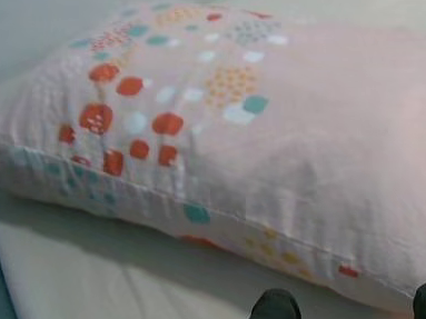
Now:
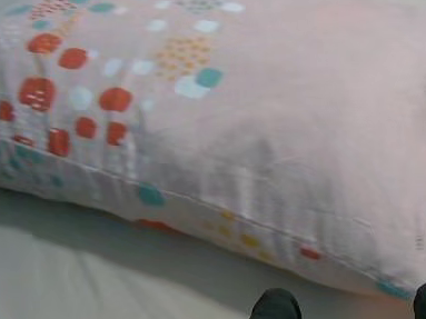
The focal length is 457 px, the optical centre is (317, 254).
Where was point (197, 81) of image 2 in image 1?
[244, 108]
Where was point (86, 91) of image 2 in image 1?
[140, 116]
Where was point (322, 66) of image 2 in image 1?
[362, 94]
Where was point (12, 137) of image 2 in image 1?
[72, 157]
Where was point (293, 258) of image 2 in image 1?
[331, 275]
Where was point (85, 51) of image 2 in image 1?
[140, 80]
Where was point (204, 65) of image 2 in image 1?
[250, 93]
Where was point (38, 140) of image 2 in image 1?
[95, 161]
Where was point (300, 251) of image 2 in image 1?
[339, 269]
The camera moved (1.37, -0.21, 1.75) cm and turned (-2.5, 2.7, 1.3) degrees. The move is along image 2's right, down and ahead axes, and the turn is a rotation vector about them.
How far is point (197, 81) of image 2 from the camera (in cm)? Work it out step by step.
Match in image 1: (244, 108)
Lens distortion: small
Corrected for the turn = (244, 108) rotated by (2.5, -2.7, -1.3) degrees = (217, 86)
Shift in x = 217 - 197 = 20 px
Pixels from centre = 217 - 317 = -100 px
Depth = (focal length * move right - pixels from centre * move ahead) / shift = (457 * 1.37 - (-100) * 1.75) / 20 = (626.09 - (-175)) / 20 = 801.09 / 20 = 40.1 cm
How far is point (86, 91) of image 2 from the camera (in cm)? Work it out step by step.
Match in image 1: (140, 116)
Lens distortion: small
Corrected for the turn = (140, 116) rotated by (2.5, -2.7, -1.3) degrees = (109, 95)
Shift in x = 109 - 86 = 23 px
Pixels from centre = 109 - 317 = -208 px
Depth = (focal length * move right - pixels from centre * move ahead) / shift = (457 * 1.37 - (-208) * 1.75) / 23 = (626.09 - (-364)) / 23 = 990.09 / 23 = 43.0 cm
